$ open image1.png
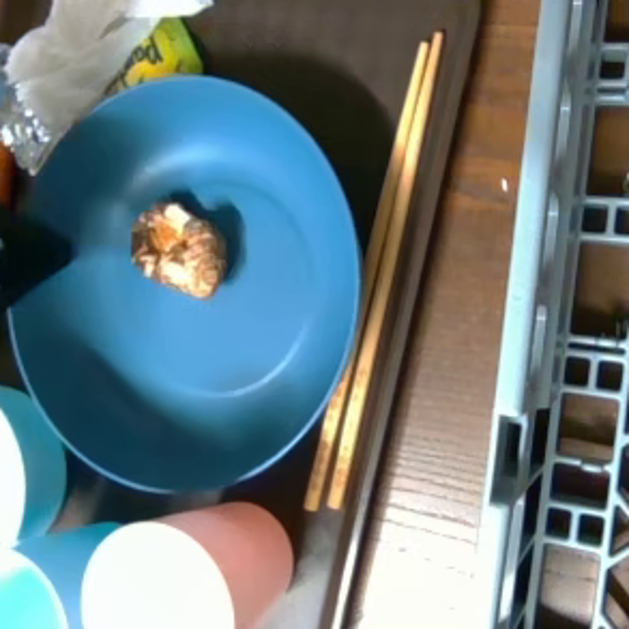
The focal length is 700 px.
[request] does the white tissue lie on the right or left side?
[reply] Left.
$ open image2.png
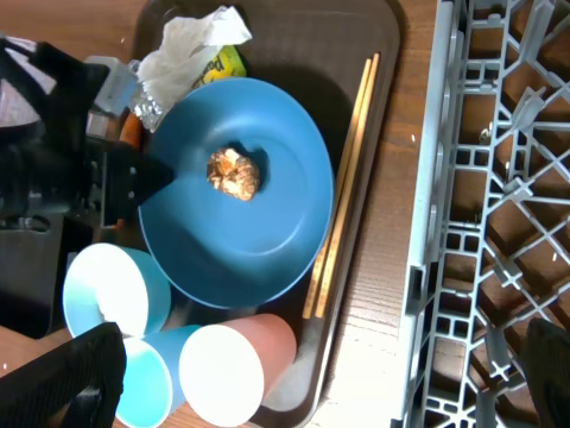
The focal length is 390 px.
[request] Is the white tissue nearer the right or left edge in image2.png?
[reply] Left.
